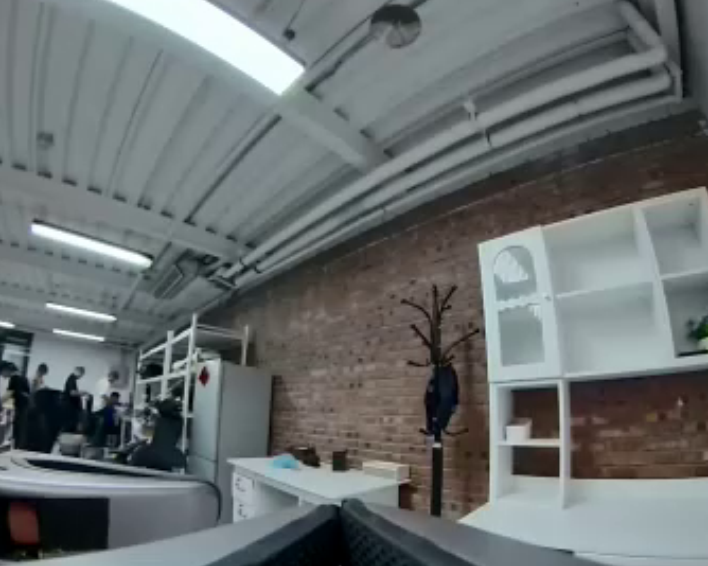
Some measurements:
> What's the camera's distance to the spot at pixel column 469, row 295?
6 feet
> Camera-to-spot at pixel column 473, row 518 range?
3 feet
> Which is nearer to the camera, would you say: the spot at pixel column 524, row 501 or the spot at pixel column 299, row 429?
the spot at pixel column 524, row 501
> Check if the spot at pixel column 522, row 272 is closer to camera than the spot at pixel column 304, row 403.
yes
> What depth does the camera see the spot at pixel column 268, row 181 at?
9 feet
